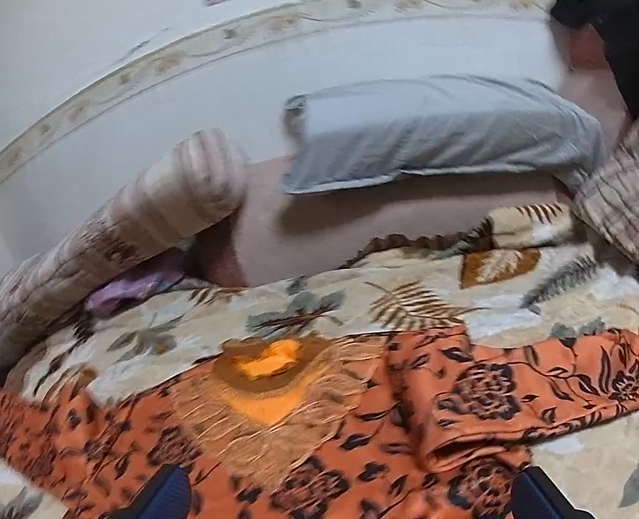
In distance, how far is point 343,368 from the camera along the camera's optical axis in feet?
1.384

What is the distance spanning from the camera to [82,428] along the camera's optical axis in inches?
15.56

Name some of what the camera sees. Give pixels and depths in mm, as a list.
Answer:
- grey pillow (436, 131): 609 mm
- orange floral-print garment (354, 514): 253 mm
- striped bolster (121, 237): 614 mm

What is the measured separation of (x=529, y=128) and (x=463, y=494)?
61.5 centimetres

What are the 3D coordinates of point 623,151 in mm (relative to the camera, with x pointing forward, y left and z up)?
(586, -590, 266)

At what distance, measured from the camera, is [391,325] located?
1.637 ft

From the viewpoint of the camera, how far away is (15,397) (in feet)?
1.809

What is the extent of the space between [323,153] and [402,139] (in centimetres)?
13.1

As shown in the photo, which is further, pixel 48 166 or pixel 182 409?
pixel 48 166

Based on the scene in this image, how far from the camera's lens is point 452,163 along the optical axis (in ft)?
2.098

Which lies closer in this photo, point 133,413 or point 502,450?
point 502,450

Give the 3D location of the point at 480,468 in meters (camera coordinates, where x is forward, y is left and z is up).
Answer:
(0.267, -0.135, -0.169)

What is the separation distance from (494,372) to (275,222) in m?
0.494

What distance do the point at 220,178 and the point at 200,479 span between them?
1.463ft

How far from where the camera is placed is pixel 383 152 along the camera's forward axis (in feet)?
2.057

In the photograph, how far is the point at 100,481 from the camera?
326mm

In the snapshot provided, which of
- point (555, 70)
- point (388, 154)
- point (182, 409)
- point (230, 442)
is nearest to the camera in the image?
point (230, 442)

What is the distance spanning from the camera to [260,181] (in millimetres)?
746
